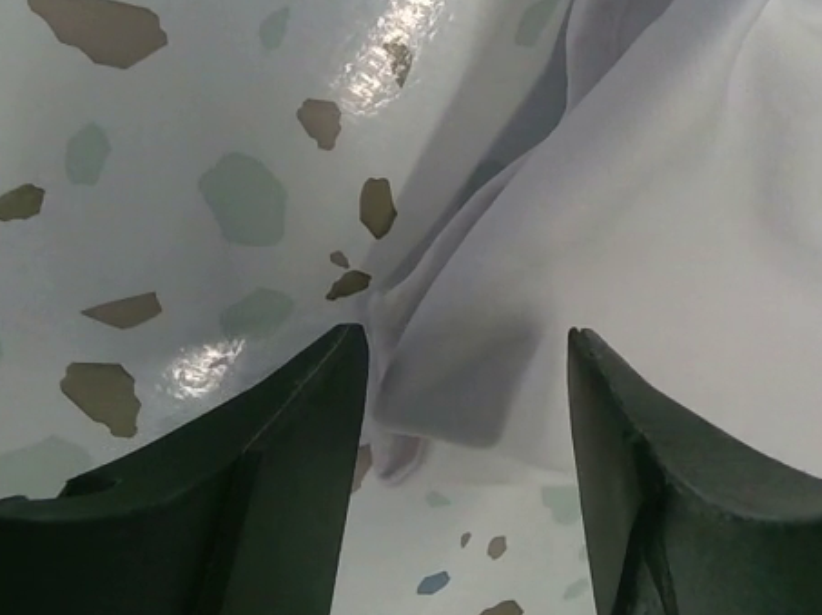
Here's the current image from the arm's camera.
Range to the white cloth seen at (x=801, y=195)? Roughly is fine. Answer: The depth of the white cloth seen at (x=801, y=195) is 6 inches.
How far is the white cloth seen at (x=801, y=195) displaced sideways from the gripper fingers? Roughly is fine. Answer: In the left-right direction, the white cloth seen at (x=801, y=195) is displaced from the claw by 3 inches to the right.
